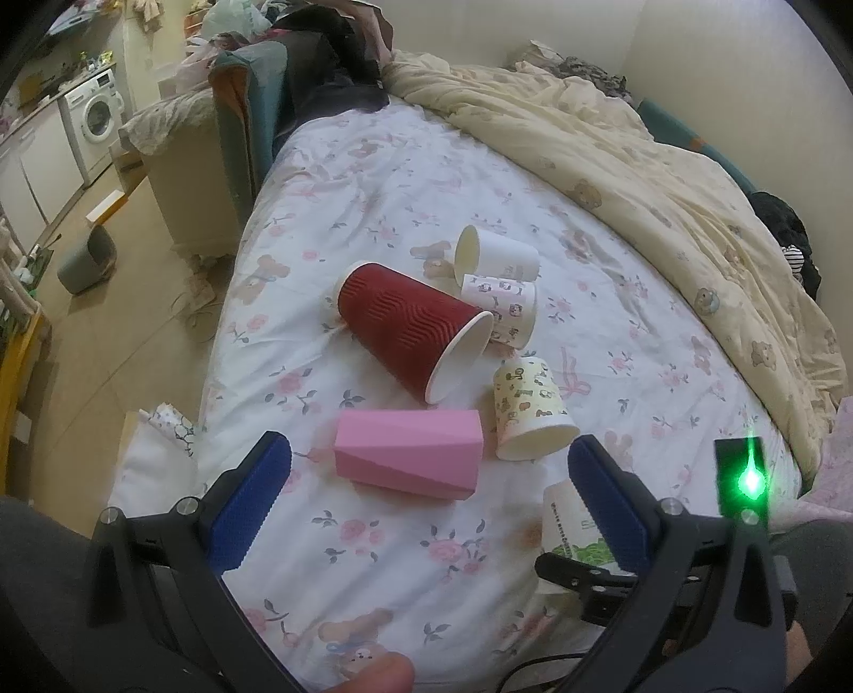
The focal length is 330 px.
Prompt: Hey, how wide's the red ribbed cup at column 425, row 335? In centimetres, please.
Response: The red ribbed cup at column 425, row 335: about 7.5 centimetres.

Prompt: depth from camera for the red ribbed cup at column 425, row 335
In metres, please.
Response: The red ribbed cup at column 425, row 335 sits about 0.233 metres away.

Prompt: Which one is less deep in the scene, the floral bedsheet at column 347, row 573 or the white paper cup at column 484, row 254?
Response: That's the floral bedsheet.

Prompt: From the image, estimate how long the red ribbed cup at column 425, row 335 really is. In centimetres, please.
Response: That's around 13.0 centimetres.

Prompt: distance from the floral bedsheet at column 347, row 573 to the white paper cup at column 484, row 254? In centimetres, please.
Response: 30.4 centimetres

